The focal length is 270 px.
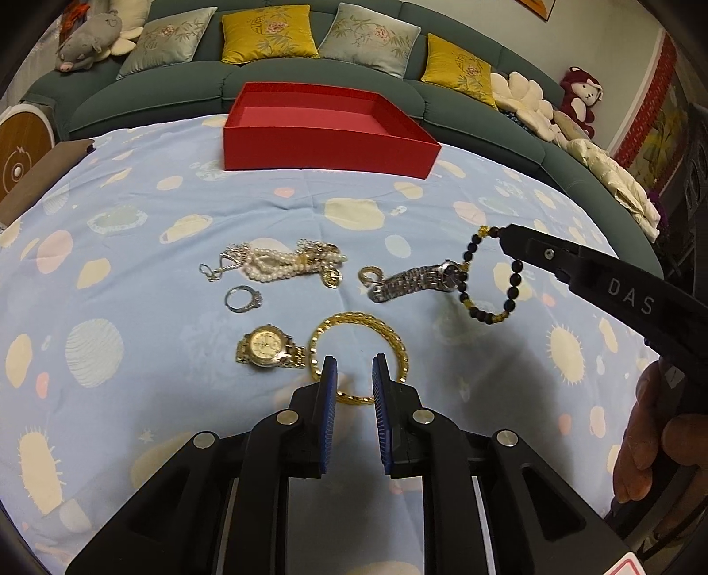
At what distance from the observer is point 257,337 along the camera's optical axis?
0.136m

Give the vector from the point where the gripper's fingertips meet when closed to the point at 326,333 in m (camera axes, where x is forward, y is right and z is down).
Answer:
(0.032, -0.017, -0.013)

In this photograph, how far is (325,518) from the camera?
0.101 meters

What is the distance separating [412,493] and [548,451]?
0.380 ft

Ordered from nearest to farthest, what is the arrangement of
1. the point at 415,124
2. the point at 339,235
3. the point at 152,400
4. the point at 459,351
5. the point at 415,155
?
the point at 152,400 < the point at 459,351 < the point at 339,235 < the point at 415,155 < the point at 415,124

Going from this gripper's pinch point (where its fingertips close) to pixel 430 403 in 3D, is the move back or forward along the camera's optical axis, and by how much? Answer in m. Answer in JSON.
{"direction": "forward", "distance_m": 0.020}

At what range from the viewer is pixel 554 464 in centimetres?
13.5

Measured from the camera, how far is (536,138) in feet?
3.354

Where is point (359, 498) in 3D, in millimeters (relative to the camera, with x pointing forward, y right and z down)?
(111, 2, 101)

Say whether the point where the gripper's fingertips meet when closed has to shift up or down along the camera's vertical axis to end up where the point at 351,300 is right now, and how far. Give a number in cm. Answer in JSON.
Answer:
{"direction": "up", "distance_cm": 3.3}

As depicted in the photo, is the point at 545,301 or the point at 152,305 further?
the point at 545,301

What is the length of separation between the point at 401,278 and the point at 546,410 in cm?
15.8

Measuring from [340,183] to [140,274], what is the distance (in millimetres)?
202

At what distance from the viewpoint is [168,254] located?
0.543 feet

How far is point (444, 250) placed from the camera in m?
0.236

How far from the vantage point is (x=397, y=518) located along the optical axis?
0.349ft

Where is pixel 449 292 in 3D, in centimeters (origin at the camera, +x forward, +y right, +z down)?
(20.7, 7.4, -0.4)

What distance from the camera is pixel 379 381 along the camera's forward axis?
102mm

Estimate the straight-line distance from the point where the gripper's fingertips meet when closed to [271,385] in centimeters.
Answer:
4.7

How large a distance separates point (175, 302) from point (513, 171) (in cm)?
60.2

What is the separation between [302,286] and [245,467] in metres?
0.133

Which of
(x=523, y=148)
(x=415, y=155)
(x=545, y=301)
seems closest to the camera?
(x=545, y=301)

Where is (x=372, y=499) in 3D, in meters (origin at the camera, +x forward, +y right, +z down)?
(0.111, 0.009, 0.102)

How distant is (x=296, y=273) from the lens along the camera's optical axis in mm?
182

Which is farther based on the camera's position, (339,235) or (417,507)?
(339,235)

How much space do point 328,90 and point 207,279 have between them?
404 millimetres
